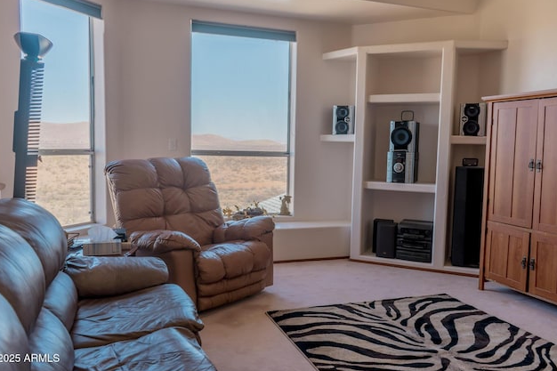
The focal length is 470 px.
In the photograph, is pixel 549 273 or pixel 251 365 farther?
pixel 549 273

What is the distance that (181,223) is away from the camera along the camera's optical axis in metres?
3.57

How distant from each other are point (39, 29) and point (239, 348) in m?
2.78

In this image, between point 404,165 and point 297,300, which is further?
point 404,165

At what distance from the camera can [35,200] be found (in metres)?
3.58

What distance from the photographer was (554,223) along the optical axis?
10.7 feet

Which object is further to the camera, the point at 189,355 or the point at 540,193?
the point at 540,193

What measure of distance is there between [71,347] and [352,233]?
135 inches

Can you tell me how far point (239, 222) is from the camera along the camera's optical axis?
3698 mm

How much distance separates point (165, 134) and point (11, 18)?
5.22 feet

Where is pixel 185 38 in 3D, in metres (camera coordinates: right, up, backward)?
(-0.88, 1.39, -4.44)

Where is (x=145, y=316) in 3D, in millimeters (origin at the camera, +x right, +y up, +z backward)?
(-573, -563, -2018)

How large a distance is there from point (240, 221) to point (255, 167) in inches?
49.8

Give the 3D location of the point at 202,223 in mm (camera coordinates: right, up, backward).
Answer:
(-600, -302, -3694)

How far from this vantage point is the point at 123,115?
4.30 metres

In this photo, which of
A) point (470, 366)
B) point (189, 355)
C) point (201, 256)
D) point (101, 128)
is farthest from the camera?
point (101, 128)

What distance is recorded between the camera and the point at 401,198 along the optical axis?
16.5 ft

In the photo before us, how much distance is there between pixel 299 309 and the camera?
331cm

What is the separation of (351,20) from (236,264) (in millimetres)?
2994

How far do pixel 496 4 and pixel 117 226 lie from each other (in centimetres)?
395

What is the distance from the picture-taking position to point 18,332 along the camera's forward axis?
1.14 m

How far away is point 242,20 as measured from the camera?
4619mm

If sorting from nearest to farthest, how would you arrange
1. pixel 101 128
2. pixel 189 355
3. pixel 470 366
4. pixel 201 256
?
pixel 189 355 < pixel 470 366 < pixel 201 256 < pixel 101 128
